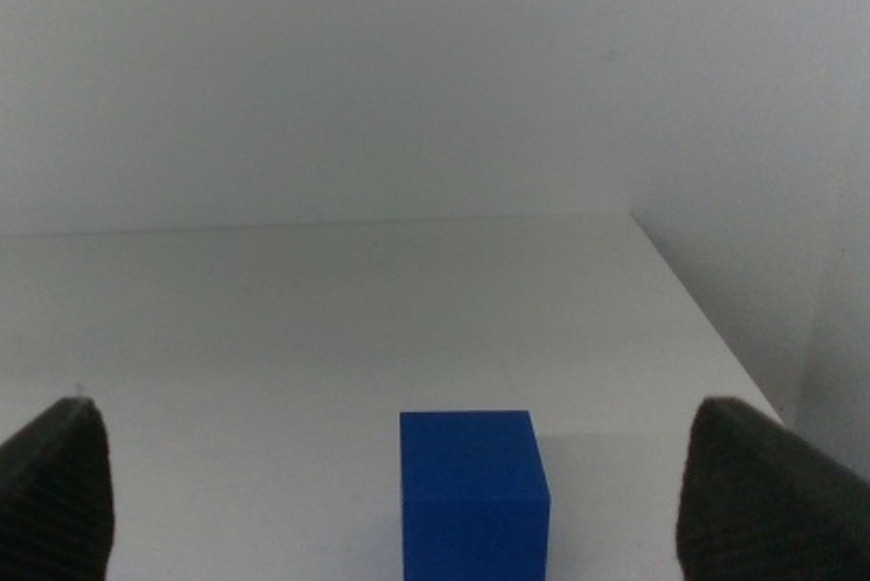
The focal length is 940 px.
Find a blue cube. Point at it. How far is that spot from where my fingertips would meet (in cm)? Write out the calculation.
Where the fingertips would meet: at (391, 477), depth ≈ 11.9 cm
Blue cube: at (475, 477), depth ≈ 32.4 cm
Ahead = object depth − fingertip depth = 32.4 − 11.9 = 20.5 cm
Right of the fingertips ≈ 4.2 cm
Down from the fingertips ≈ 5.6 cm
Distance = √(ahead² + right² + down²) = √(20.5² + 4.2² + 5.6²) = 21.7 cm
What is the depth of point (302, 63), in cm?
61.9
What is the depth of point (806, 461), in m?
0.097
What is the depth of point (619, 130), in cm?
64.1
